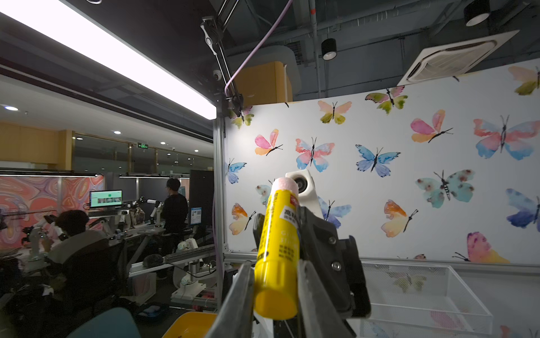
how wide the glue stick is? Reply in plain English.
Maybe 0.9 inches.
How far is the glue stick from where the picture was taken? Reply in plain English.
I'd estimate 3.9 inches.
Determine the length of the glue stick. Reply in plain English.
Around 3.6 inches long.
